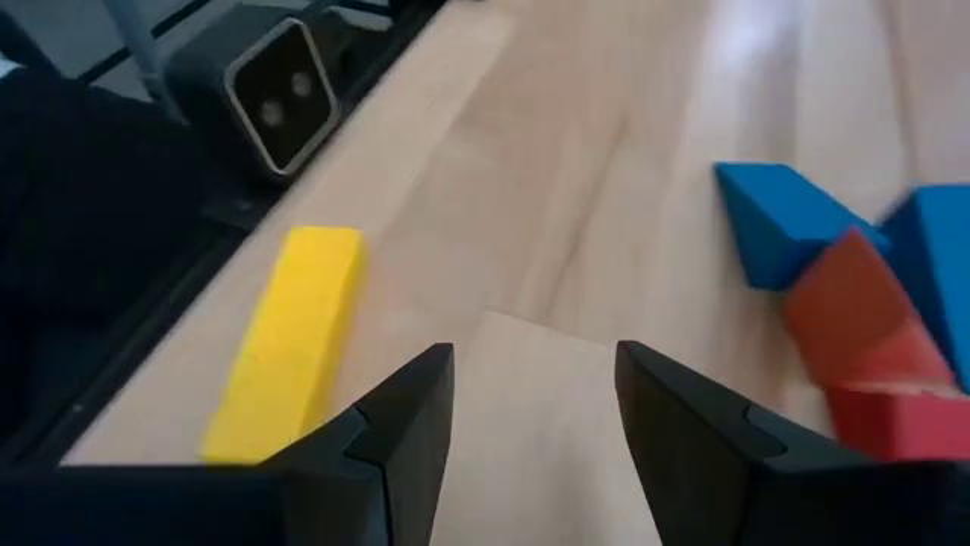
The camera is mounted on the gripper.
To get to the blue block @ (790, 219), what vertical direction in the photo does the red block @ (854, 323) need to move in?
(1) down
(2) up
(2)
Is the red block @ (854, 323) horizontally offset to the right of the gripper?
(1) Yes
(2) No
(1)
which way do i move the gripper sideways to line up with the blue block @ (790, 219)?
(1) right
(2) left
(1)
